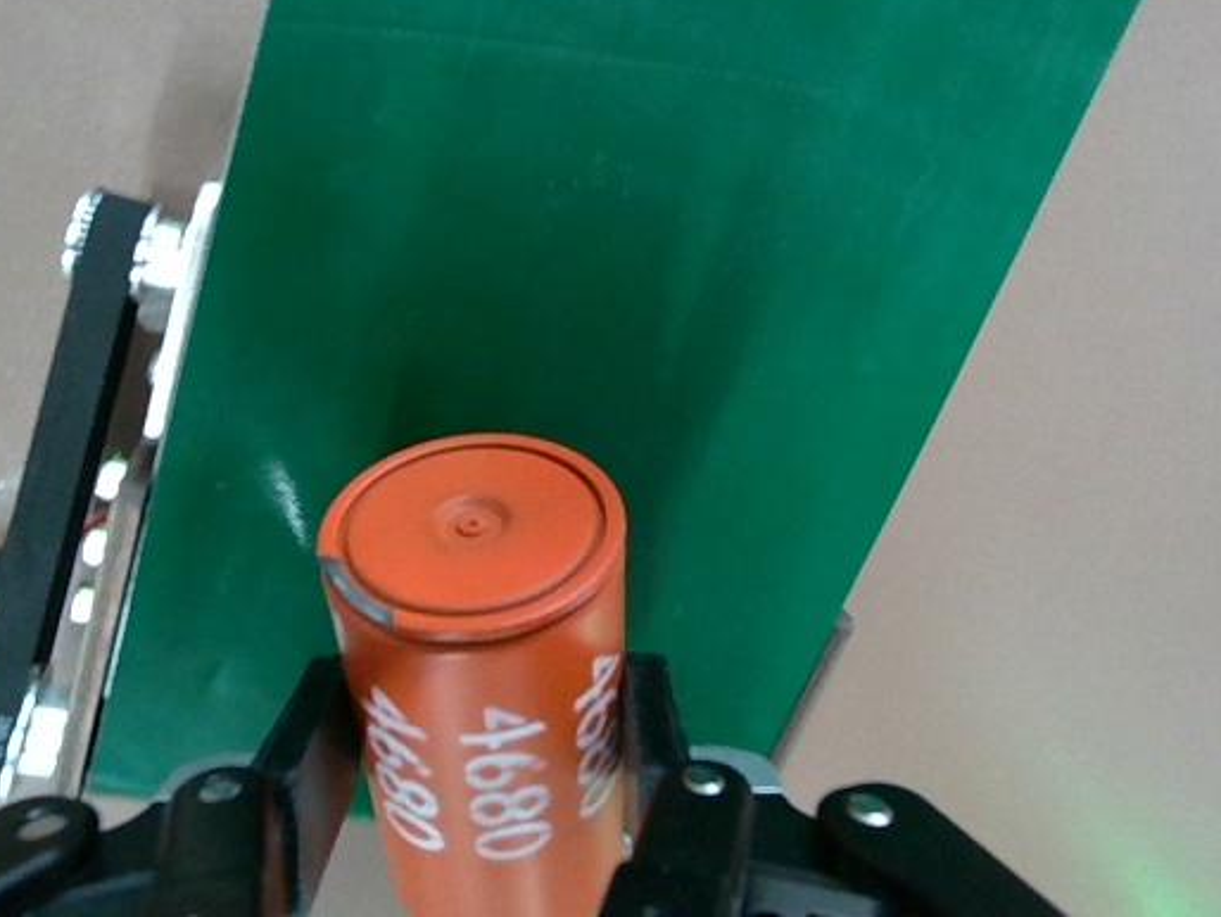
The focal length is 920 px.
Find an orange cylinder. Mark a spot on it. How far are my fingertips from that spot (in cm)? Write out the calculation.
Where the fingertips would meet: at (488, 705), depth ≈ 16.4 cm
Orange cylinder: at (473, 549), depth ≈ 13.2 cm
Forward = object depth - fingertip depth = 13.2 - 16.4 = -3.2 cm
Right of the fingertips ≈ 0.0 cm
Down from the fingertips ≈ -3.5 cm
Total distance = √(forward² + right² + down²) = √((-3.2)² + 0.0² + (-3.5)²) = 4.7 cm
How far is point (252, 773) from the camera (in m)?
0.12
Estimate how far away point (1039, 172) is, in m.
0.17
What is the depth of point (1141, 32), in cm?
25.1
